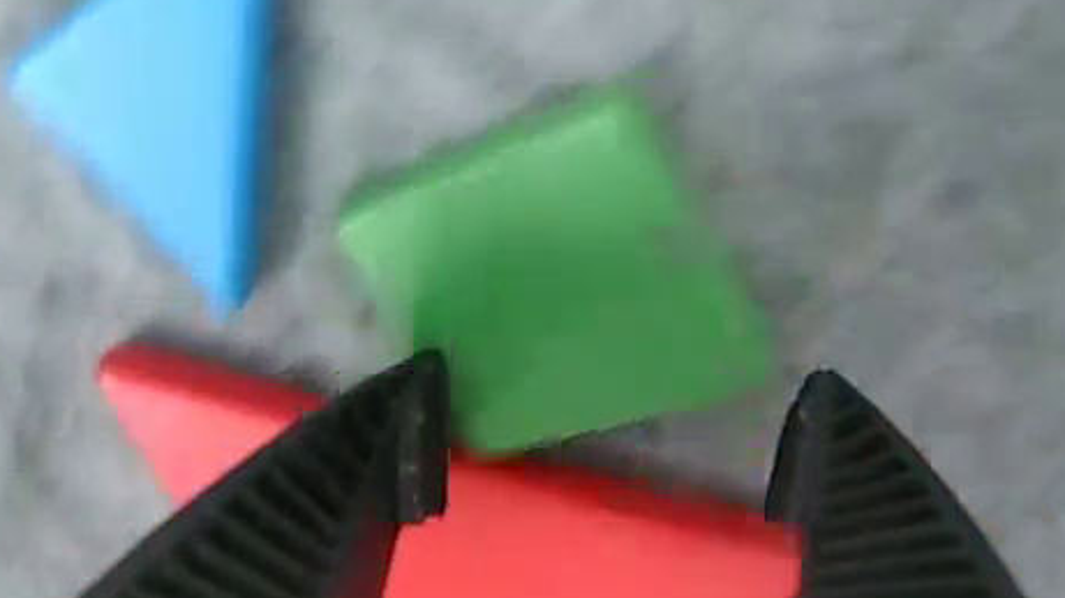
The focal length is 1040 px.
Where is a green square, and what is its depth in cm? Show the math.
Location: (555, 264)
Edges: (480, 138), (622, 423)
Span in pixels = sqrt((622 - 480)^2 + (423 - 138)^2) = 318 px
Physical span: about 3.4 cm
Distance = focal length * physical span / span in pixels = 1040 * 3.4 / 318 = 11.1 cm
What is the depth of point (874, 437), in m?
0.11
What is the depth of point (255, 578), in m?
0.09
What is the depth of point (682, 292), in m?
0.11
